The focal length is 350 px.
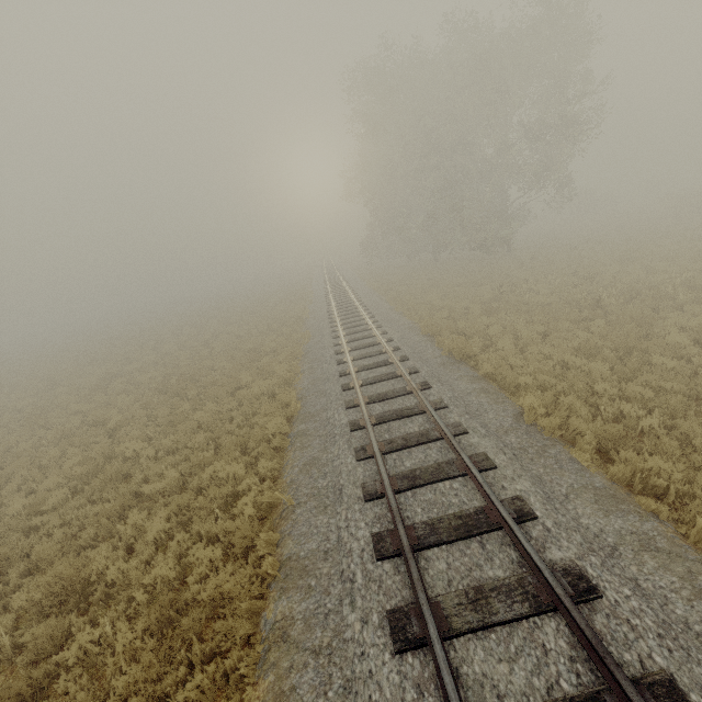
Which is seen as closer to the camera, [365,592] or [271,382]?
[365,592]

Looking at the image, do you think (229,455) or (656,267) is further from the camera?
(656,267)

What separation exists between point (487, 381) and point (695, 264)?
13.5m

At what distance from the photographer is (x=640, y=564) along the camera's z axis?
4.48 m

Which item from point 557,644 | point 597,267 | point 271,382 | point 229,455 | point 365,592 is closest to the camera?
point 557,644

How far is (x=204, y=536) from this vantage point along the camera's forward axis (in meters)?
7.05

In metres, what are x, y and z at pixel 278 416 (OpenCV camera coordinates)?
(-2.07, 1.85, 9.95)

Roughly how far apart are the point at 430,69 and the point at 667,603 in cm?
3387

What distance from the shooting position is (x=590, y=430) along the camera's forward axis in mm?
7457

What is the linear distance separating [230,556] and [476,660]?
4465 mm

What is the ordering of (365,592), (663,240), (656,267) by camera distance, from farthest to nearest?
(663,240) → (656,267) → (365,592)

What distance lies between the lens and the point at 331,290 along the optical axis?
1264 inches

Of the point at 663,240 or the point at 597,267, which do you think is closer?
the point at 597,267

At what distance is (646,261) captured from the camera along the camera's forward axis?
19.6 m

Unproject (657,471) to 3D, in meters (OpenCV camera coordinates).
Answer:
(5.21, 2.04, 5.96)

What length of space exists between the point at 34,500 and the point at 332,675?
31.6ft

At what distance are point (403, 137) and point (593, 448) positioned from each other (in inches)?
1080

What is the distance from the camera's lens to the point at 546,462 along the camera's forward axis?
6.50 meters

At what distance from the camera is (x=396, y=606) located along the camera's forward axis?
4.51 metres

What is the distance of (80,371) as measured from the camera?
23.3m
